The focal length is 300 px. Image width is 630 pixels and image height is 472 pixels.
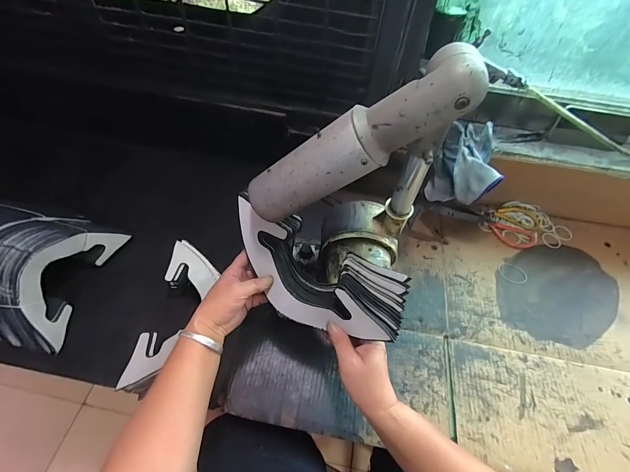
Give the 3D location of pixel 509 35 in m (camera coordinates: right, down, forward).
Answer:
(0.376, -0.387, 0.587)

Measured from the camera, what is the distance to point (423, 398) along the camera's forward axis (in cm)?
52.5

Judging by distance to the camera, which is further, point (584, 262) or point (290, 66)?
point (584, 262)

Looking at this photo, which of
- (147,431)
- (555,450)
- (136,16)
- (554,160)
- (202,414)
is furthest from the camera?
(554,160)

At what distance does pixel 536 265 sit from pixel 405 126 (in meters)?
0.595

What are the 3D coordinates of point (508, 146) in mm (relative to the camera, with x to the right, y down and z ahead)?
(432, -201, 676)

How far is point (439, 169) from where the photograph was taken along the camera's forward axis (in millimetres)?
605

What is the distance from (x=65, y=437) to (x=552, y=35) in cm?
181.3

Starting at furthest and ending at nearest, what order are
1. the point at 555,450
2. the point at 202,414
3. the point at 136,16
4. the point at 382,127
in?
the point at 136,16
the point at 555,450
the point at 202,414
the point at 382,127

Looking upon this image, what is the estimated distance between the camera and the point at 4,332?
0.530m

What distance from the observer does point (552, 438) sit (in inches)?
19.48

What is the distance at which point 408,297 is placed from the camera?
63.4 cm

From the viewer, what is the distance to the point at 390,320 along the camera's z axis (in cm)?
36.0

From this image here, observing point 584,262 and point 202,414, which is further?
point 584,262

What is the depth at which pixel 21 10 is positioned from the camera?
58.4 cm

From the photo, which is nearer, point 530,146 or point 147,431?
point 147,431

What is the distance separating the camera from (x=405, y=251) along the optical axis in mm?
690

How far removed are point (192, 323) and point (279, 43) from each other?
1.639 ft

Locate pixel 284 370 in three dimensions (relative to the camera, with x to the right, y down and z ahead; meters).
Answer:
(-0.055, 0.244, 0.549)

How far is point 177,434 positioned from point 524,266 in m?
0.719

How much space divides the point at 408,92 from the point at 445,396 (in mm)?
502

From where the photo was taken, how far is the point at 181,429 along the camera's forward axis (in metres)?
0.326

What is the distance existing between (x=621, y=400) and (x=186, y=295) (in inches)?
31.82
